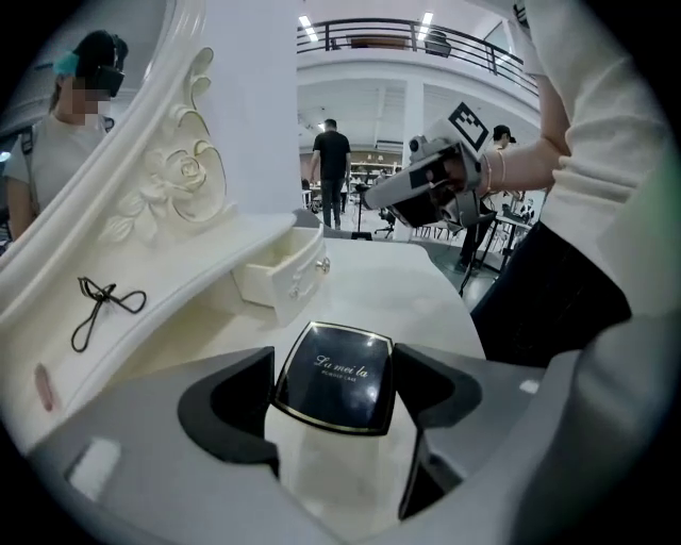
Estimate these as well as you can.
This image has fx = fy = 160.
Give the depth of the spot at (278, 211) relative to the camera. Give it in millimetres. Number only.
515
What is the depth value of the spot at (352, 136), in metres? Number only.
3.481
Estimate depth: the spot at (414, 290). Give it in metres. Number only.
0.244
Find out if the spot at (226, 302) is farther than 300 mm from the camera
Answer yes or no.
no
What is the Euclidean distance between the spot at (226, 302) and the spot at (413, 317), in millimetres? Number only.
250
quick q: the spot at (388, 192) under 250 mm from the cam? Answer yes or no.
yes
